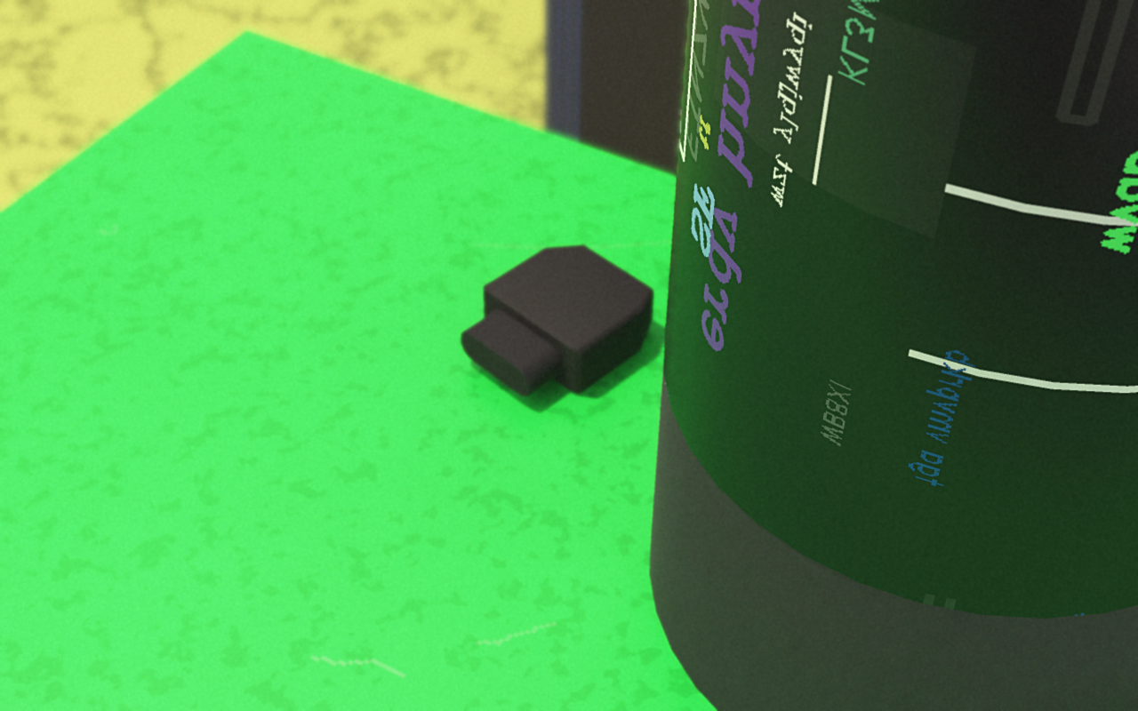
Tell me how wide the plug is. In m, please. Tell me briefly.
It measures about 0.025 meters.
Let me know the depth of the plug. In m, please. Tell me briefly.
It's roughly 0.244 meters from the lens.
